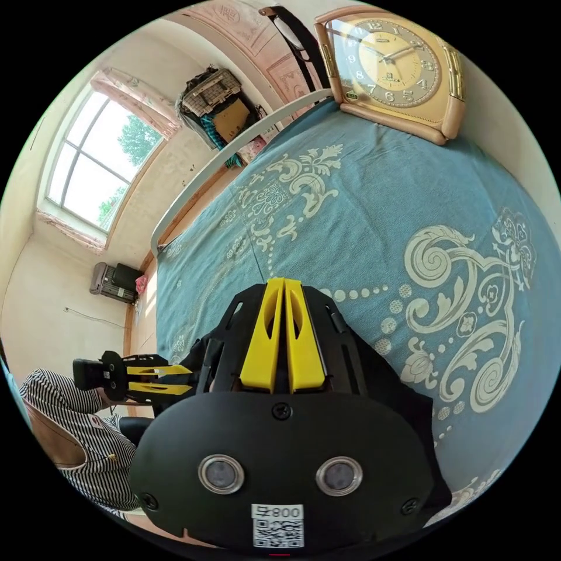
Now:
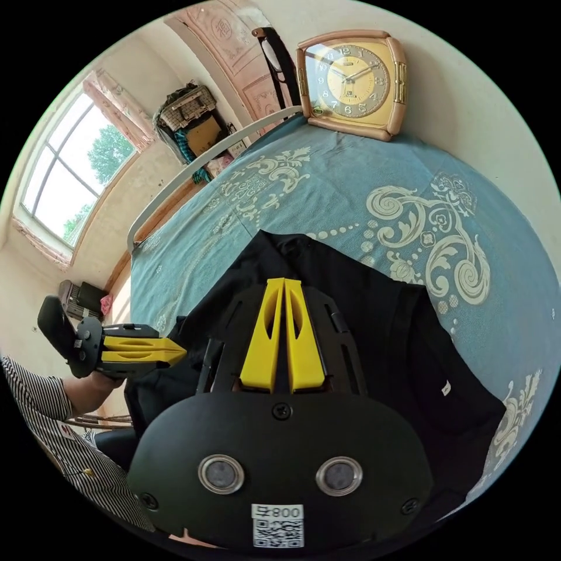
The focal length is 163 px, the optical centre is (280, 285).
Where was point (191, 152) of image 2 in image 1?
[220, 137]
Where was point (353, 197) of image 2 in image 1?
[390, 240]
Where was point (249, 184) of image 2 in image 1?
[267, 195]
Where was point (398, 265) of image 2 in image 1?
[417, 358]
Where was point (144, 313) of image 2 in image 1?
[166, 326]
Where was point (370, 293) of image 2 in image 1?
[372, 387]
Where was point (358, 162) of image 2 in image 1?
[402, 177]
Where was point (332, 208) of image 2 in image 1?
[359, 254]
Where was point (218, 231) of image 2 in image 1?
[231, 256]
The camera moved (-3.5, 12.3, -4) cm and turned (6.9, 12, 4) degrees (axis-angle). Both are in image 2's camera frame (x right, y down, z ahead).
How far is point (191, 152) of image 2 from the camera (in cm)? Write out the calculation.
Same point in image 1: (220, 137)
Lens distortion: too large to triangulate
Estimated depth ≈ 143.5 cm
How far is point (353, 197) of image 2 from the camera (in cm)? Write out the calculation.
Same point in image 1: (390, 240)
Lens distortion: too large to triangulate
Estimated depth ≈ 27.3 cm
